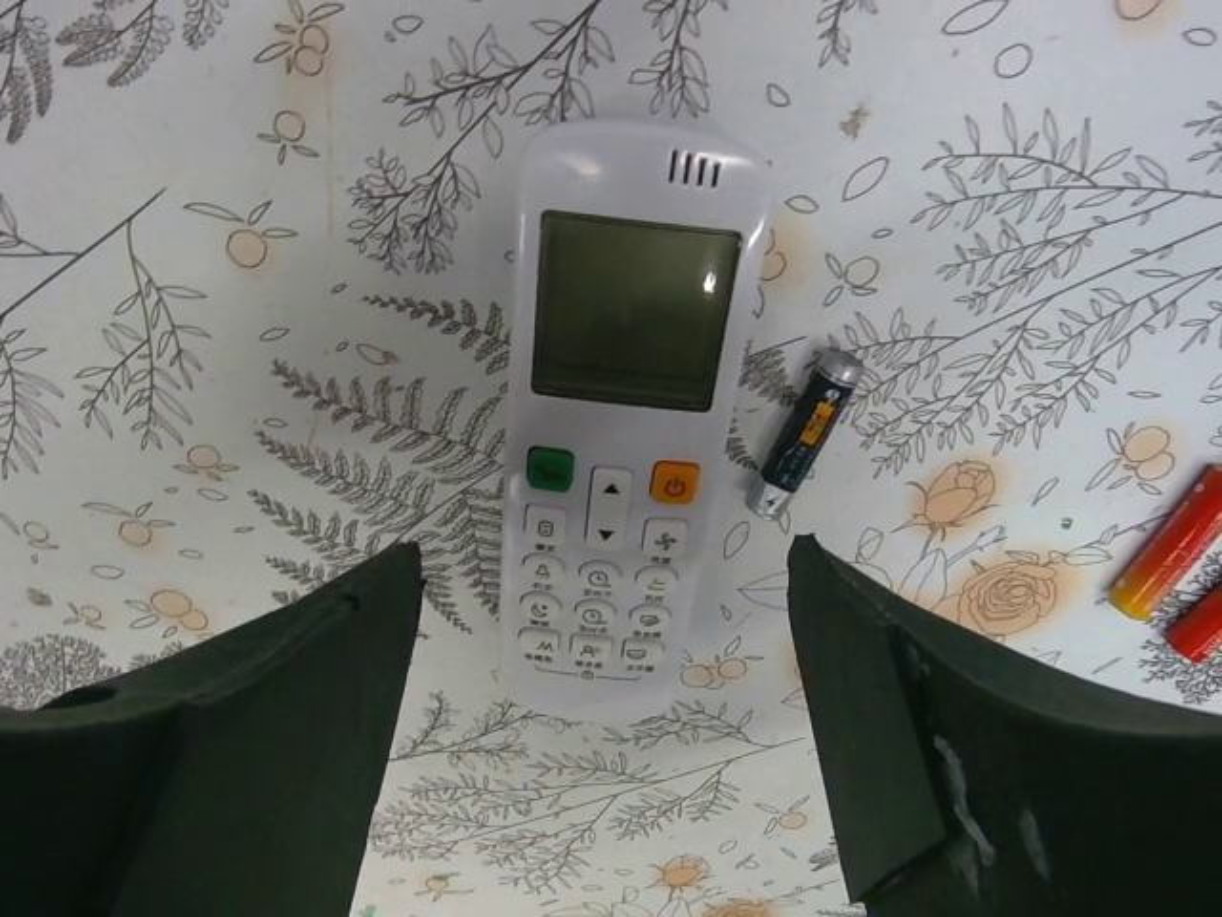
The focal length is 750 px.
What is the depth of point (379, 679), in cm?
12.3
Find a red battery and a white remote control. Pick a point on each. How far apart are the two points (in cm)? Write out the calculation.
Red battery: at (1190, 639), depth ≈ 20.0 cm
White remote control: at (642, 218), depth ≈ 13.3 cm
Offset across the image ≈ 17.5 cm
Depth offset = 20.0 - 13.3 = 6.7 cm
Distance = √(offset across the image² + depth offset²) = √(17.5² + 6.7²) = 18.7 cm
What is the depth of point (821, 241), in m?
0.155
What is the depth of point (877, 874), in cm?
10.1
